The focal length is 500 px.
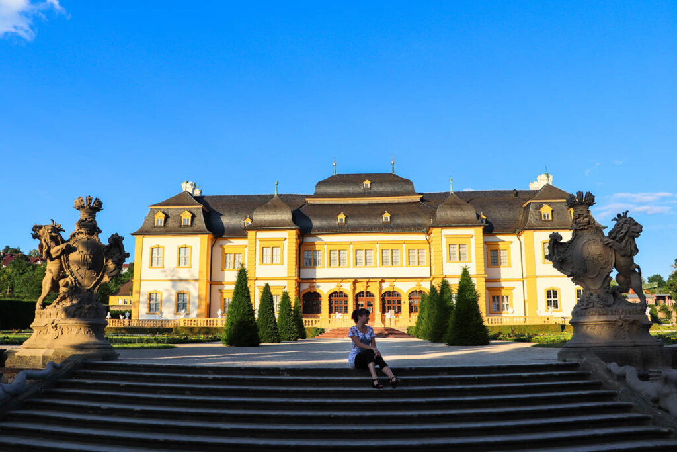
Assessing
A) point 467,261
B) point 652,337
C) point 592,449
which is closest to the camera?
point 592,449

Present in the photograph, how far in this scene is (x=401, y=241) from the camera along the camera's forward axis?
1560 inches

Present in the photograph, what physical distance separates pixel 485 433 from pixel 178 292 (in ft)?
120

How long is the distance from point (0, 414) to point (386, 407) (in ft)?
17.7

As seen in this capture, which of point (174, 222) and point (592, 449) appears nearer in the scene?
point (592, 449)

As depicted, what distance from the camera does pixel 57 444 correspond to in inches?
246

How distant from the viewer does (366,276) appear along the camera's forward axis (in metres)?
39.2

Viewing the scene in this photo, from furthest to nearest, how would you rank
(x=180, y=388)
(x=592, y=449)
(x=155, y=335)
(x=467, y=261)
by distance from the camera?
1. (x=467, y=261)
2. (x=155, y=335)
3. (x=180, y=388)
4. (x=592, y=449)

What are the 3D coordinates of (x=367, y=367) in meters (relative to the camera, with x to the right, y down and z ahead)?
(0.43, 2.13, 7.56)

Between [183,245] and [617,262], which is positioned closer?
[617,262]

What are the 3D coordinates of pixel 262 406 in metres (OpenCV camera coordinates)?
(-1.03, 2.43, 6.79)

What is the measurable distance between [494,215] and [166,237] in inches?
1054

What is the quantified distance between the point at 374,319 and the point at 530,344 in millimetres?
20050

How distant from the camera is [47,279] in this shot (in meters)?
10.1

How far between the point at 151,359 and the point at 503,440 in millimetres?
8242

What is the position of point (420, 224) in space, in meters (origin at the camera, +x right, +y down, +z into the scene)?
(6.58, -0.16, 40.19)

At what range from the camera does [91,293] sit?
33.8 feet

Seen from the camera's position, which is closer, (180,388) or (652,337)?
(180,388)

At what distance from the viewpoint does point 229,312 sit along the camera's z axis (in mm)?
19719

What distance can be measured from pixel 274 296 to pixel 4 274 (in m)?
40.0

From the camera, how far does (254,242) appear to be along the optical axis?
3906cm

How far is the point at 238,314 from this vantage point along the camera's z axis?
19.3 meters

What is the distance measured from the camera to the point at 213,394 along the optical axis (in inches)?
288
